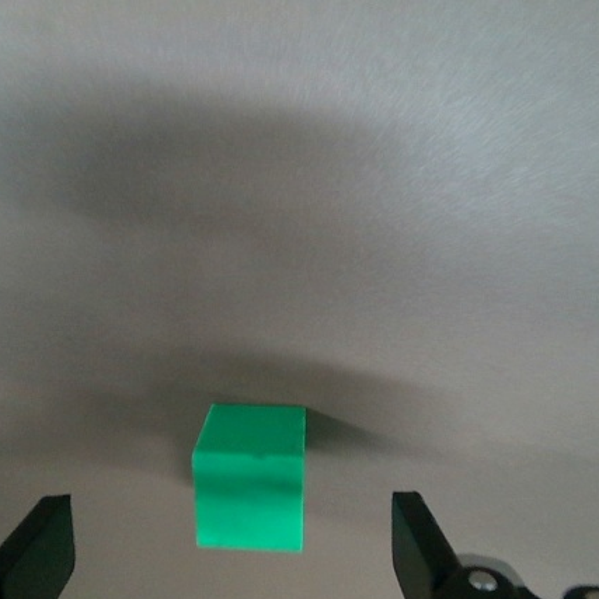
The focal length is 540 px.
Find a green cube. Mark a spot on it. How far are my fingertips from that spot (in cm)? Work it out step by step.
Where the fingertips would meet: pixel (232, 502), depth ≈ 16.4 cm
Green cube: pixel (251, 446), depth ≈ 16.8 cm
Ahead = object depth − fingertip depth = 16.8 − 16.4 = 0.4 cm
Right of the fingertips ≈ 0.6 cm
Down from the fingertips ≈ -1.6 cm
Distance = √(ahead² + right² + down²) = √(0.4² + 0.6² + (-1.6)²) = 1.8 cm
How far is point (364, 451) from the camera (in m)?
0.196
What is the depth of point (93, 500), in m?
0.212
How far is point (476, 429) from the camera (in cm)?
18.9
